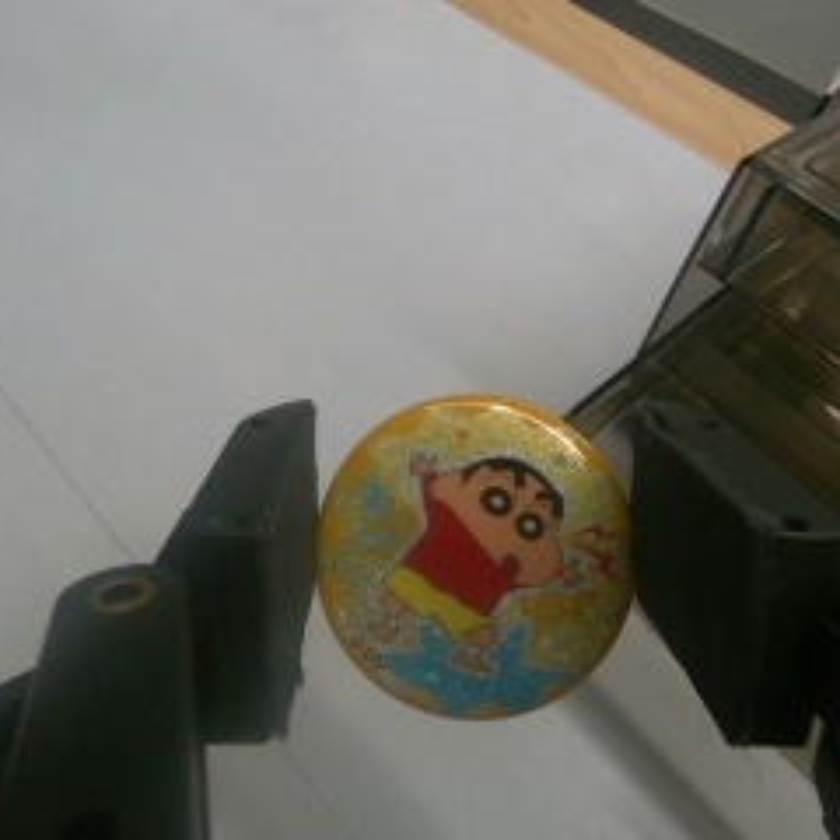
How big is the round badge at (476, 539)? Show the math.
Real size: about 3.5 cm
Opposite edges: (476, 397), (476, 715)
Size in pixels = 715 - 397 = 318 px
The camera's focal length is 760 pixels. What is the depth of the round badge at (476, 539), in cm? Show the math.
Depth = focal length * real size / size in pixels = 760 * 3.5 / 318 = 8.4 cm
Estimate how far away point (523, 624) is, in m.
0.082
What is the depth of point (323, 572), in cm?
8.5
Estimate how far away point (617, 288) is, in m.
0.290
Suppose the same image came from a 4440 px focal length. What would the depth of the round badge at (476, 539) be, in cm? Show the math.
Depth = focal length * real size / size in pixels = 4440 * 3.5 / 318 = 48.9 cm
